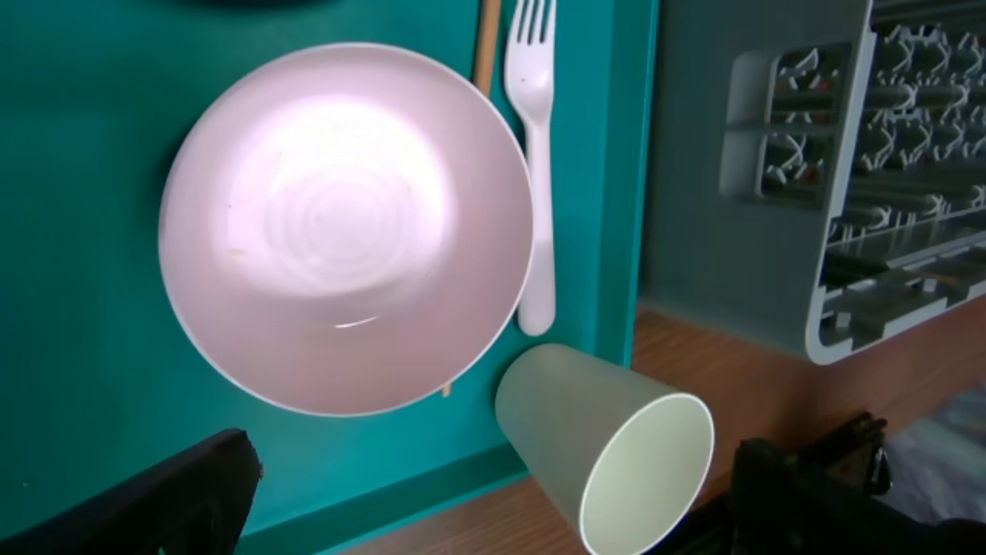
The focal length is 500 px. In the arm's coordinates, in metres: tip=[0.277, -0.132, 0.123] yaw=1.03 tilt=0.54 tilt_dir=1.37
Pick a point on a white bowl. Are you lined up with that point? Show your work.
White bowl: pixel (347, 225)
Going straight down, the gripper lands at: (338, 285)
Error right in the image ≈ 0.006 m
Error up in the image ≈ 0.023 m
Image right, in the arm's axes = (cos(yaw), sin(yaw)) = (cos(1.03), sin(1.03)) = (0.515, 0.857)
Image up, in the arm's axes = (-sin(yaw), cos(yaw)) = (-0.857, 0.515)
Move = error right × image right + error up × image up = 0.006 × (0.515, 0.857) + 0.023 × (-0.857, 0.515) = (-0.017, 0.017) m
New position = tip + move = (0.277, -0.132) + (-0.017, 0.017) = (0.260, -0.115) m
Distance to move = √((-0.017)² + 0.017²) = 0.024 m
Lined up (within 0.02 m)? 0.024 ≥ 0.02, so no
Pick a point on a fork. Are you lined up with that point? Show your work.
Fork: pixel (529, 79)
Going straight down, the gripper lands at: (338, 285)
Error right in the image ≈ 0.087 m
Error up in the image ≈ 0.081 m
Image right, in the arm's axes = (cos(yaw), sin(yaw)) = (cos(1.03), sin(1.03)) = (0.515, 0.857)
Image up, in the arm's axes = (-sin(yaw), cos(yaw)) = (-0.857, 0.515)
Move = error right × image right + error up × image up = 0.087 × (0.515, 0.857) + 0.081 × (-0.857, 0.515) = (-0.025, 0.116) m
New position = tip + move = (0.277, -0.132) + (-0.025, 0.116) = (0.252, -0.016) m
Distance to move = √((-0.025)² + 0.116²) = 0.119 m
Lined up (within 0.02 m)? 0.119 ≥ 0.02, so no
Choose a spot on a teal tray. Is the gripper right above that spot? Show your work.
Teal tray: pixel (117, 67)
Going straight down, the gripper lands at: (338, 285)
Error right in the image ≈ -0.060 m
Error up in the image ≈ 0.078 m
Image right, in the arm's axes = (cos(yaw), sin(yaw)) = (cos(1.03), sin(1.03)) = (0.515, 0.857)
Image up, in the arm's axes = (-sin(yaw), cos(yaw)) = (-0.857, 0.515)
Move = error right × image right + error up × image up = -0.060 × (0.515, 0.857) + 0.078 × (-0.857, 0.515) = (-0.098, -0.011) m
New position = tip + move = (0.277, -0.132) + (-0.098, -0.011) = (0.179, -0.143) m
Distance to move = √((-0.098)² + (-0.011)²) = 0.099 m
Lined up (within 0.02 m)? 0.099 ≥ 0.02, so no
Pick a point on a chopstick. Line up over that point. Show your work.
Chopstick: pixel (484, 62)
Going straight down, the gripper lands at: (338, 285)
Error right in the image ≈ 0.065 m
Error up in the image ≈ 0.087 m
Image right, in the arm's axes = (cos(yaw), sin(yaw)) = (cos(1.03), sin(1.03)) = (0.515, 0.857)
Image up, in the arm's axes = (-sin(yaw), cos(yaw)) = (-0.857, 0.515)
Move = error right × image right + error up × image up = 0.065 × (0.515, 0.857) + 0.087 × (-0.857, 0.515) = (-0.041, 0.101) m
New position = tip + move = (0.277, -0.132) + (-0.041, 0.101) = (0.236, -0.031) m
Distance to move = √((-0.041)² + 0.101²) = 0.109 m
Lined up to begin with (within 0.02 m)? 0.109 ≥ 0.02, so no
